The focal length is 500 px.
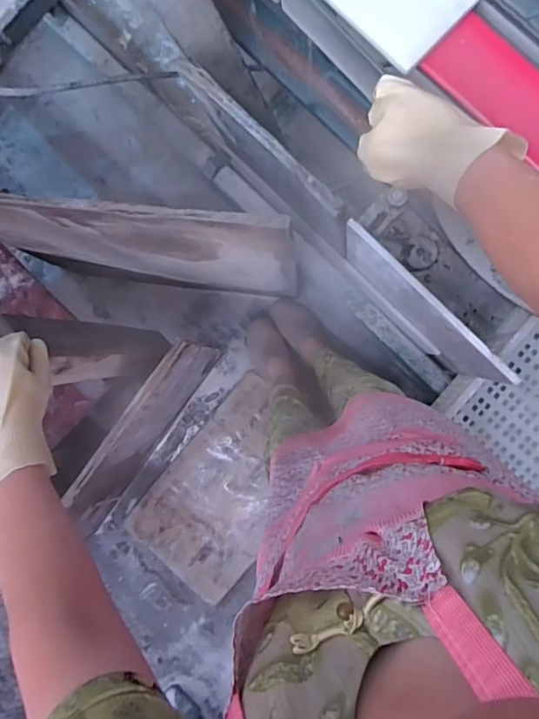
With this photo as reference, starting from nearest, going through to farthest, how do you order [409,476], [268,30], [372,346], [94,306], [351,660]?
[351,660], [409,476], [268,30], [372,346], [94,306]

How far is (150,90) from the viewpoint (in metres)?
1.126

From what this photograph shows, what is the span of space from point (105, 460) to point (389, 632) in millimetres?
690

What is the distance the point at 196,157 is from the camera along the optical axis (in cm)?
108.1

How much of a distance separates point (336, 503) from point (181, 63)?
1.946ft

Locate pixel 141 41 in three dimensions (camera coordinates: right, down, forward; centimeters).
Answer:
(-33.1, -82.0, 129.5)

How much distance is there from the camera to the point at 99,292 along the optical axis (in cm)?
132.1

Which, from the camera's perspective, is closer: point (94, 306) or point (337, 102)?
point (337, 102)

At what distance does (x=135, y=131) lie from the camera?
4.263 feet

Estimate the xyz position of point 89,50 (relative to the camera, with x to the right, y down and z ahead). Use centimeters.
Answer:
(-39.8, -68.2, 110.7)

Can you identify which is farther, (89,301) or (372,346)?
(89,301)

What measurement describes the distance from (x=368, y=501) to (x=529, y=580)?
0.746ft

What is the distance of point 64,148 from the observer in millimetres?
1273

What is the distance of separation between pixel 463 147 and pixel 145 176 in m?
1.057

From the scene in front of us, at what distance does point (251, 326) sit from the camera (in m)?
1.223

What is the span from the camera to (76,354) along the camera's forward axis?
29.88 inches

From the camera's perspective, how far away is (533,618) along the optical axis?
0.208 meters

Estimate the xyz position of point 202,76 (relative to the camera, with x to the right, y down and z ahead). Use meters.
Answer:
(-0.089, -0.374, 0.664)

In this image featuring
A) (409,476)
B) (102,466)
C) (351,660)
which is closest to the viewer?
(351,660)

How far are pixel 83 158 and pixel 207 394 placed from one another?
2.228 feet

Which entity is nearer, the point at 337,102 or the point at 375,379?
the point at 337,102

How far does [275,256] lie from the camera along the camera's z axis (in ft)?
2.668

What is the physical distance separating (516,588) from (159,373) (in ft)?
2.315
